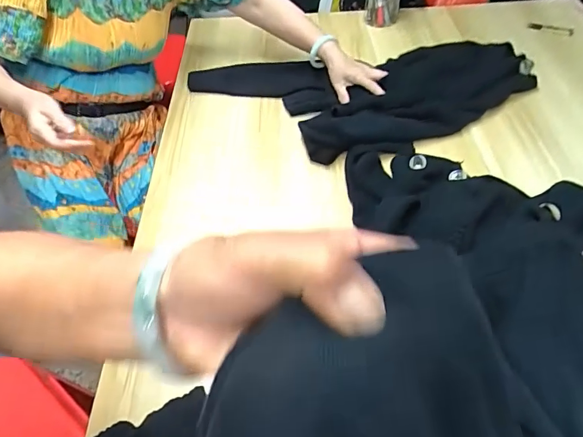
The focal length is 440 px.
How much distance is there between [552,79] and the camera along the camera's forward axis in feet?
3.67

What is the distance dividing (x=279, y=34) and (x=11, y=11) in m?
0.50

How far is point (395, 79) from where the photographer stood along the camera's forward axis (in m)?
0.85

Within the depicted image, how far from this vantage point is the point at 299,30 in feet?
2.97

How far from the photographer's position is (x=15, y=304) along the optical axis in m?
0.25

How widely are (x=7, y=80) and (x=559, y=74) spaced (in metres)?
1.21

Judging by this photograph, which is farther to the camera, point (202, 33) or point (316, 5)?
point (316, 5)

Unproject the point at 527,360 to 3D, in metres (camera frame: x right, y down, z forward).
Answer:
(0.218, 0.131, 0.403)

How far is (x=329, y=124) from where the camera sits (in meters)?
0.77

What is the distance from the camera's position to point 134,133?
979 mm

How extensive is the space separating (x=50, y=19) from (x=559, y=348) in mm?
882

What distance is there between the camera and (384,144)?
0.78 metres

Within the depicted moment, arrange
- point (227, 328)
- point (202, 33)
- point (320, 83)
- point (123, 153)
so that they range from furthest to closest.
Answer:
point (202, 33), point (123, 153), point (320, 83), point (227, 328)

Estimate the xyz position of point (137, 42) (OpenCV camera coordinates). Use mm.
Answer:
(-298, -340, 842)

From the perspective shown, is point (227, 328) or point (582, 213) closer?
point (227, 328)

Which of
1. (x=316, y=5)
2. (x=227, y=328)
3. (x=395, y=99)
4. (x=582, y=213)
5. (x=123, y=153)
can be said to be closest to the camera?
(x=227, y=328)

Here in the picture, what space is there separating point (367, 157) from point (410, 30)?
539mm

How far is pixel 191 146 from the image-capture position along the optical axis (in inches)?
39.93

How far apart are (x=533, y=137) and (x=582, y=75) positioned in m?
0.39

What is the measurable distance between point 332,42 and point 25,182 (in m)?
0.71

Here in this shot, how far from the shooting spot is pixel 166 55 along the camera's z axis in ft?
3.98

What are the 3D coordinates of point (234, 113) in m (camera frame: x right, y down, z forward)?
(-0.122, -0.225, 0.936)

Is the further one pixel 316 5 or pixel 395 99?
pixel 316 5
